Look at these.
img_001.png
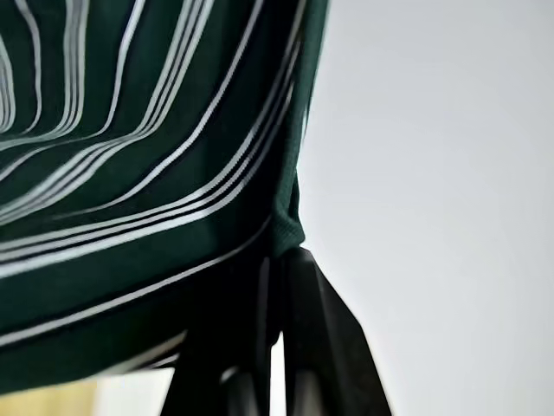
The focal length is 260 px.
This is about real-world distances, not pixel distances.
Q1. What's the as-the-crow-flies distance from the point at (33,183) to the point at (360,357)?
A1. 18.8 cm.

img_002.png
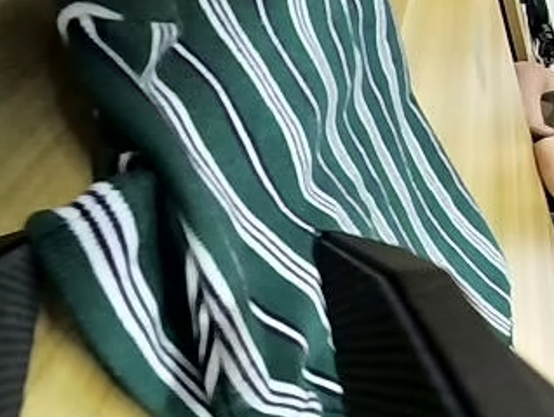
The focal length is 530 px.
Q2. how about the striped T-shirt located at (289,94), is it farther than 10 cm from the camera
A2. Yes.

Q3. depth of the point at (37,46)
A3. 10.0 cm.

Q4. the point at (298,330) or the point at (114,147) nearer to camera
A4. The point at (114,147).

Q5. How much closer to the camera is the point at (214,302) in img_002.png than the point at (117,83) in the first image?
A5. 5.3 cm.

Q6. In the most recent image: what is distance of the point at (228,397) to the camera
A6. 12.0 cm.

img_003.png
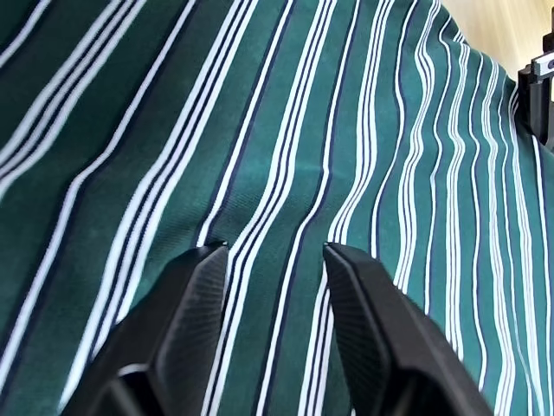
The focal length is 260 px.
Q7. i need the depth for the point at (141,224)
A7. 9.4 cm.

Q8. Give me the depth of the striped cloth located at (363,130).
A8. 15.6 cm.

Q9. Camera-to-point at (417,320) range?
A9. 6.0 cm.

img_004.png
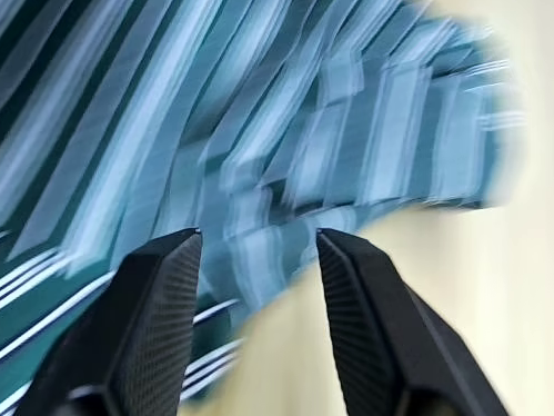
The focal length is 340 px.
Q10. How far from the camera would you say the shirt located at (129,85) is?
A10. 16.6 cm.

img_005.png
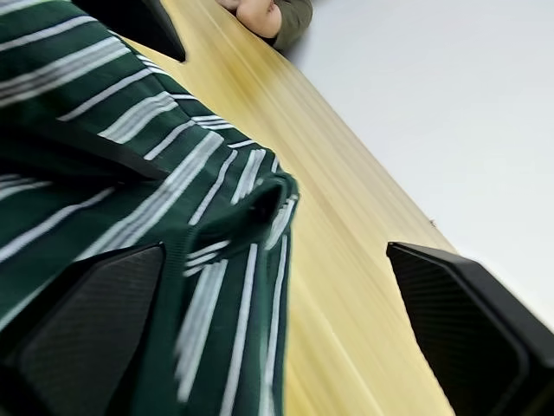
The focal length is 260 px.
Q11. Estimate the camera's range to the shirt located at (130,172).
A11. 11.8 cm.

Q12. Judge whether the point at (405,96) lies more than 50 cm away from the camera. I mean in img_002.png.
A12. No.

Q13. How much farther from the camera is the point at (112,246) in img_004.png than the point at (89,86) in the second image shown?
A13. 4.6 cm.

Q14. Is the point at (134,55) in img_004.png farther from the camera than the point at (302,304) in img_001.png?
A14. Yes.

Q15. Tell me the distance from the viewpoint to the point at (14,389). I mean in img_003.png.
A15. 7.7 cm.

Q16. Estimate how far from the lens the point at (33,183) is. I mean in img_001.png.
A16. 14.8 cm.

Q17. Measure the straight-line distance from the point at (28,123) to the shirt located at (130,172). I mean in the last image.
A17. 3.7 cm.

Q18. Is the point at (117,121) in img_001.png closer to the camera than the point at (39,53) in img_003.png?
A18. No.

